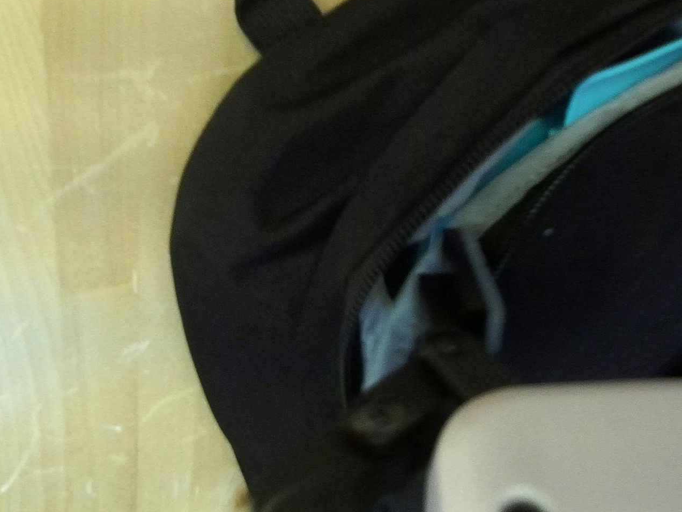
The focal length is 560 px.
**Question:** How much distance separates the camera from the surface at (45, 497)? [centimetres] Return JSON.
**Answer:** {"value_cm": 25.5}

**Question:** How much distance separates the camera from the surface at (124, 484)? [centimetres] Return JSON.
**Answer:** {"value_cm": 27.8}

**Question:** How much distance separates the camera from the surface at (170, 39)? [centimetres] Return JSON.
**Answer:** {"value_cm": 18.7}

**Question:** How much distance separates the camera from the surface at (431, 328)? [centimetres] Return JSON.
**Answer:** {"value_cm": 13.0}

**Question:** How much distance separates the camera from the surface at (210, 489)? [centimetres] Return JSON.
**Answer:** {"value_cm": 31.7}

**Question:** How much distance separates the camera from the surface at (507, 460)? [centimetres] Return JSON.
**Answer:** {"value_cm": 7.6}

